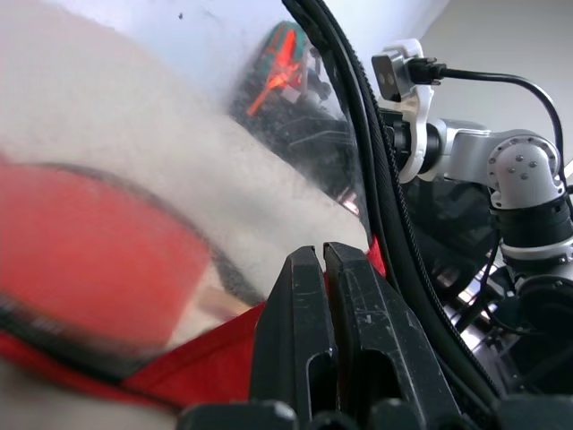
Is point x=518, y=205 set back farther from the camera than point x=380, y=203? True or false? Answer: true
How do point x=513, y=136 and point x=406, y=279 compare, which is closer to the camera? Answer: point x=406, y=279
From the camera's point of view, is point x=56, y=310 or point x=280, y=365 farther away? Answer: point x=56, y=310
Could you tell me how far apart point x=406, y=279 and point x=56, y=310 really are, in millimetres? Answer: 191 mm
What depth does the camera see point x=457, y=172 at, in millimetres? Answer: 329 mm
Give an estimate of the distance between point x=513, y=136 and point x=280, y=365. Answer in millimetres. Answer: 327 mm
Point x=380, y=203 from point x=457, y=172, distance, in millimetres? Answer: 256 mm
